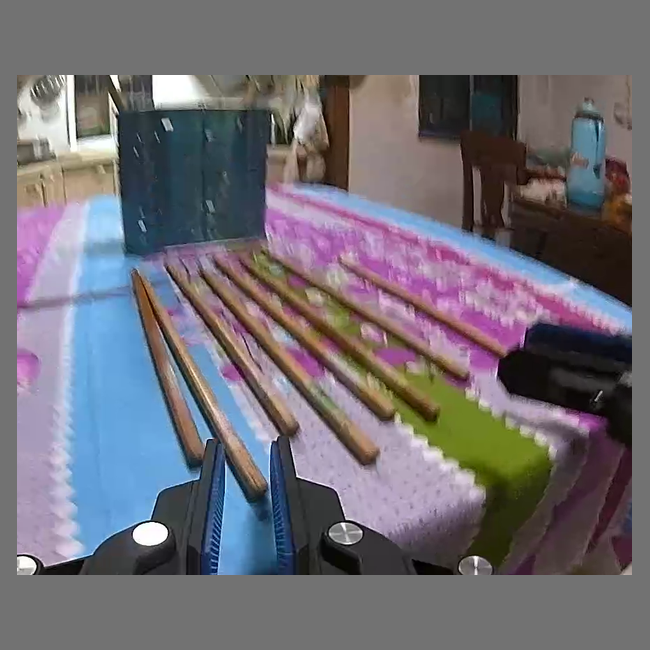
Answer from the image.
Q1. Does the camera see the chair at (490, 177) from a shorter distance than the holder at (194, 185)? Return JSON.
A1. {"value": false}

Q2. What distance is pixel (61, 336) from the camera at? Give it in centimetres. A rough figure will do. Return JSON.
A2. {"value_cm": 22}

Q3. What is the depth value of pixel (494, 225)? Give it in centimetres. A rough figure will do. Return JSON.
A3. {"value_cm": 200}

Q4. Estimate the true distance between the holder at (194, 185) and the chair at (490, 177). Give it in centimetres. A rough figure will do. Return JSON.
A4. {"value_cm": 193}

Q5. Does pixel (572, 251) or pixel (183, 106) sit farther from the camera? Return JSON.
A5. {"value": "pixel (572, 251)"}

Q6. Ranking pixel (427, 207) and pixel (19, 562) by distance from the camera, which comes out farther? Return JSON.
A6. {"value": "pixel (427, 207)"}

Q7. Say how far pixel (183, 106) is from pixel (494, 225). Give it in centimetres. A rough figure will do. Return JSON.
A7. {"value_cm": 197}

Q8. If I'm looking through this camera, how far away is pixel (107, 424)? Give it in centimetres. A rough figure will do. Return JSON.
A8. {"value_cm": 15}

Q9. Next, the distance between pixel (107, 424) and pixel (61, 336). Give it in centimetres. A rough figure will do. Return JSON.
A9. {"value_cm": 10}

